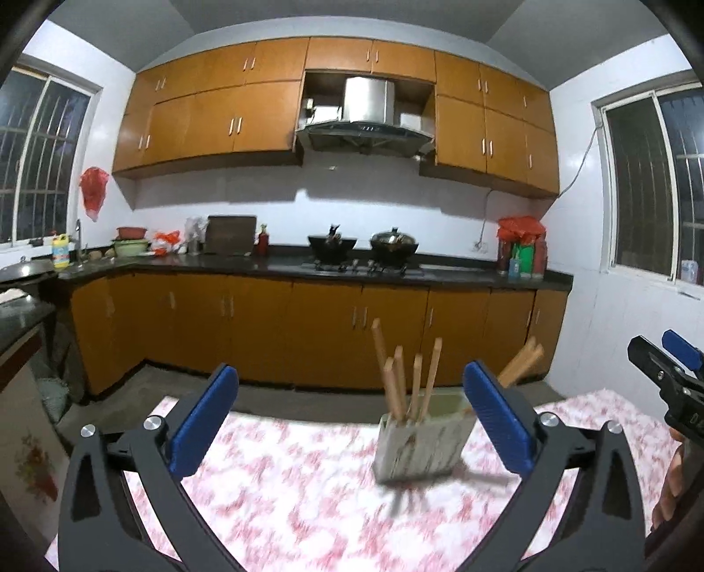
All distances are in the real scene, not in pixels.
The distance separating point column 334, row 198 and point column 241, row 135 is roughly 0.82 meters.
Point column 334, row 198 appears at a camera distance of 1.93 meters.
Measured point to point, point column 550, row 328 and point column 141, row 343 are 2.97 meters apart.
